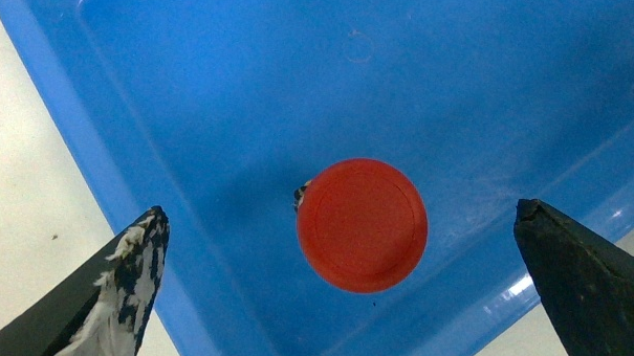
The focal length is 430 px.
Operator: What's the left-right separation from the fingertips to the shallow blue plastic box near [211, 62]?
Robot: Centering the tool tip on the shallow blue plastic box near [211, 62] calls for a sideways translation of 2.2 inches to the left.
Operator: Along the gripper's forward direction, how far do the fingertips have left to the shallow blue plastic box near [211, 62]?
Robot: The gripper's remaining advance to be level with the shallow blue plastic box near [211, 62] is 4.9 inches.
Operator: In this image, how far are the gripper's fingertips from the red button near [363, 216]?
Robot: The red button near [363, 216] is located 0.8 inches from the end effector's fingertips.
